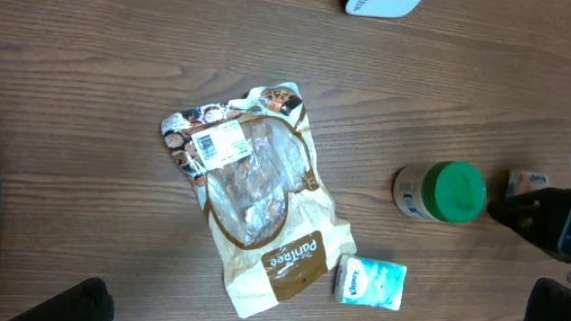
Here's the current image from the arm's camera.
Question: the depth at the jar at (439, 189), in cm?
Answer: about 37.4 cm

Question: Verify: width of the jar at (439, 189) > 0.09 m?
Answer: no

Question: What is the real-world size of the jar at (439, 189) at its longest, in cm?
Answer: about 10.0 cm

